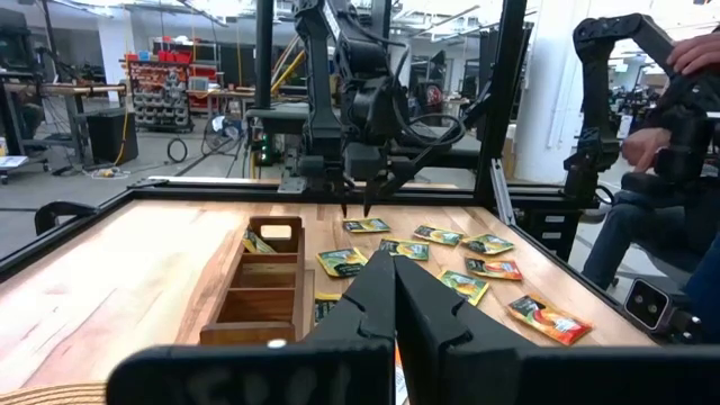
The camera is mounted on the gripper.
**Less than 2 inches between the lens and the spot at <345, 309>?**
nope

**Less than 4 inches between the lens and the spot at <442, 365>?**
yep

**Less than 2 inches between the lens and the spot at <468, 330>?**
nope

